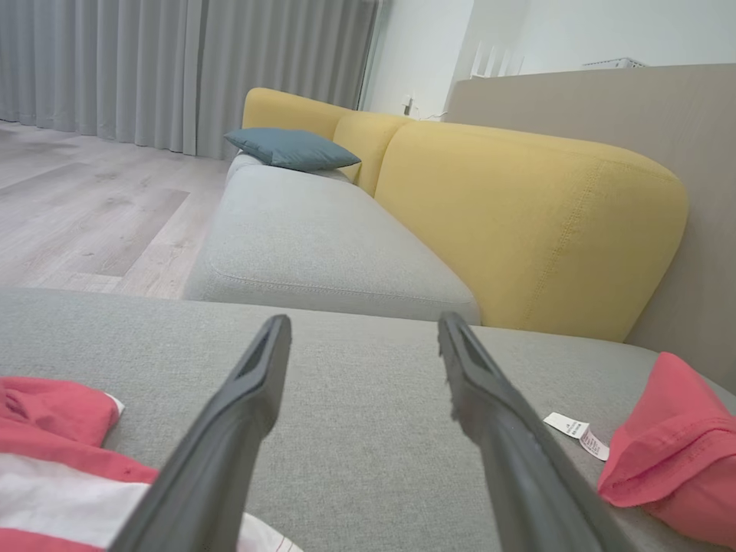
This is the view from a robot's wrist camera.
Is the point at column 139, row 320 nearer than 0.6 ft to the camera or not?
No
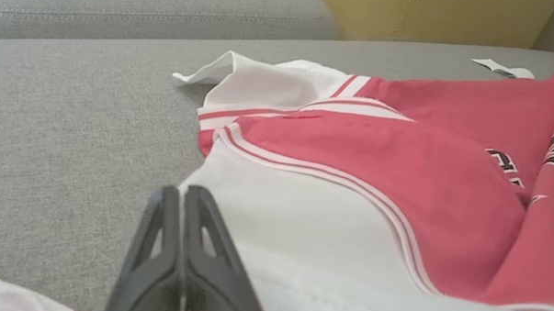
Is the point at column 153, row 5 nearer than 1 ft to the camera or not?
No
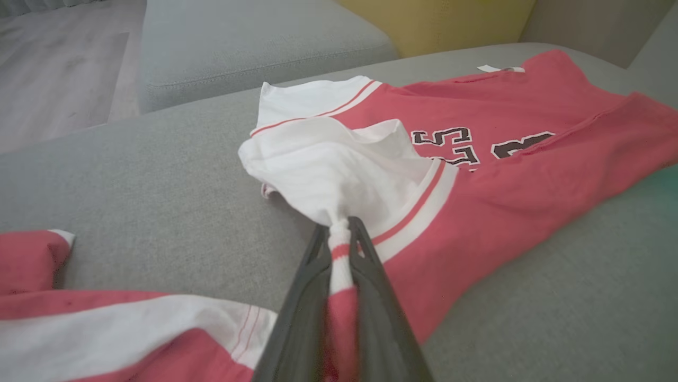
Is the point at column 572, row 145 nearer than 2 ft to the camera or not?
Yes
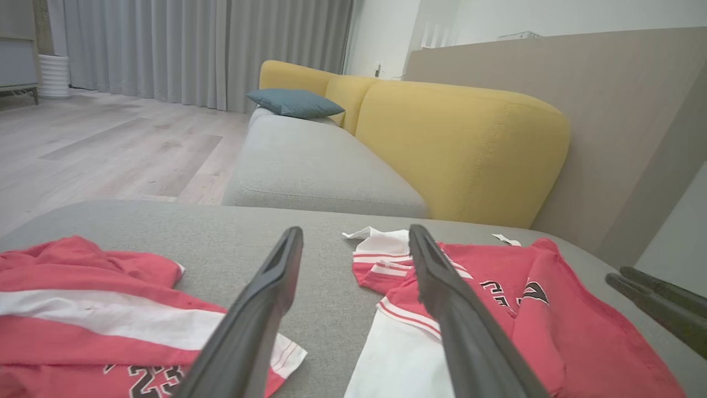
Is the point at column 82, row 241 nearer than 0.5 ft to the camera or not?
No
